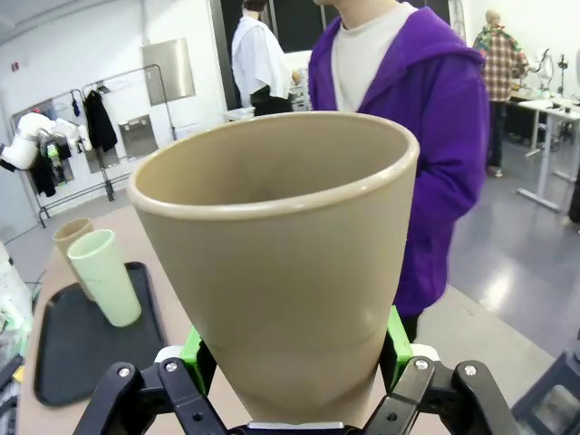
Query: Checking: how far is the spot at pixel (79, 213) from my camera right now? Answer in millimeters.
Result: 3389 millimeters from the camera.
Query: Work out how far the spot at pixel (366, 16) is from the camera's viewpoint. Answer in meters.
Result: Maybe 0.514 meters.
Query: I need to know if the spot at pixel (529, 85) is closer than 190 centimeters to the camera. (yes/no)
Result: no
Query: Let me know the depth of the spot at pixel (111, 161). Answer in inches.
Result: Estimated at 142.5 inches.
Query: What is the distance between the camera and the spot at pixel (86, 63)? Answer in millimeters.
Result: It's 3004 millimeters away.
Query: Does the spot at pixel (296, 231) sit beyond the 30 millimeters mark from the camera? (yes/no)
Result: yes
